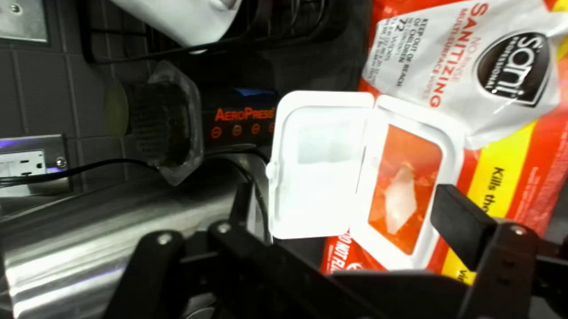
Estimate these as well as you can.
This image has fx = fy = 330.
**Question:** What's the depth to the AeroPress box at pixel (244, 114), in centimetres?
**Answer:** roughly 30.1 centimetres

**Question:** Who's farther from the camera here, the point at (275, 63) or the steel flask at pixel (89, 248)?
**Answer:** the point at (275, 63)

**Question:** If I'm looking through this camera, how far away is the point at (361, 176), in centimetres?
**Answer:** roughly 22.9 centimetres

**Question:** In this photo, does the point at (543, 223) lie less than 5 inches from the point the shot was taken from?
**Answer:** no

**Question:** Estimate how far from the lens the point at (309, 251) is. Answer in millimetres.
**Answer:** roughly 350 millimetres

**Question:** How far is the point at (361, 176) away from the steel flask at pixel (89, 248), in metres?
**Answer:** roughly 0.226 metres

